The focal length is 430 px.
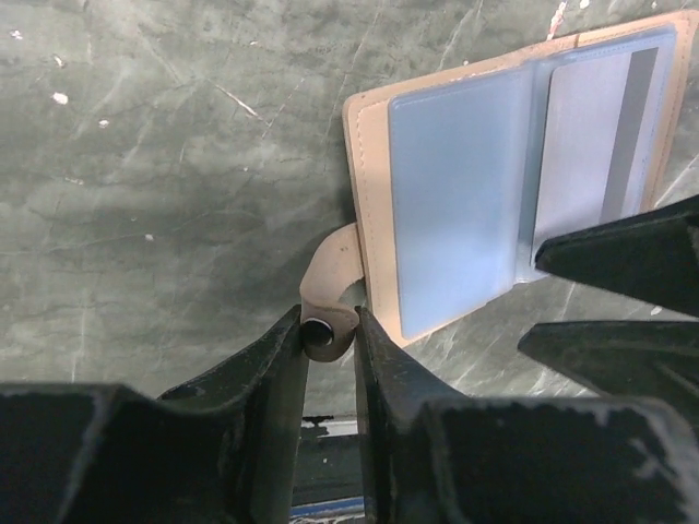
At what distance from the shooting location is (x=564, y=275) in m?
0.164

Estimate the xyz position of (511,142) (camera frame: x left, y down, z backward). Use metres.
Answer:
(-0.060, -0.045, -0.157)

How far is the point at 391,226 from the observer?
0.151m

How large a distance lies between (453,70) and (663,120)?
0.093m

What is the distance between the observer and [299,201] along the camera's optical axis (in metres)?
0.149

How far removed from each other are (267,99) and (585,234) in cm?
12.0

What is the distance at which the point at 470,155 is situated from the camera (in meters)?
0.153

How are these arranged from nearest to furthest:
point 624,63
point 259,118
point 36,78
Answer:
point 36,78 < point 259,118 < point 624,63

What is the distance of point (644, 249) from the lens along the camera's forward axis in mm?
143

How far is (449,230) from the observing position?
6.43 inches

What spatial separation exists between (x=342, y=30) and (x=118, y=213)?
0.289 feet

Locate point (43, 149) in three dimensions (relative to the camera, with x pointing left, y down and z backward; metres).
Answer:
(0.083, -0.032, -0.115)

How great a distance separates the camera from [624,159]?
175 millimetres

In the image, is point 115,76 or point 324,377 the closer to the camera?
point 115,76

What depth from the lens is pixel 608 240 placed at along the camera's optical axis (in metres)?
0.147

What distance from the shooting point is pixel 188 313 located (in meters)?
0.153

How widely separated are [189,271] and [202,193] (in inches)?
1.11

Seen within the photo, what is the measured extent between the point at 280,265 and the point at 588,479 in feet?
0.445

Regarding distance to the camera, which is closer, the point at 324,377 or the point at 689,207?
the point at 689,207

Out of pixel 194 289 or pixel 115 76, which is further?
pixel 194 289

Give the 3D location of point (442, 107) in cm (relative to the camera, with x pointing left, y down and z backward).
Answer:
(-3.1, -5.2, -14.1)

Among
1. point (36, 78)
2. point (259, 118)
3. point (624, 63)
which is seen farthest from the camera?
point (624, 63)

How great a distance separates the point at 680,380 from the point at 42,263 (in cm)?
19.1
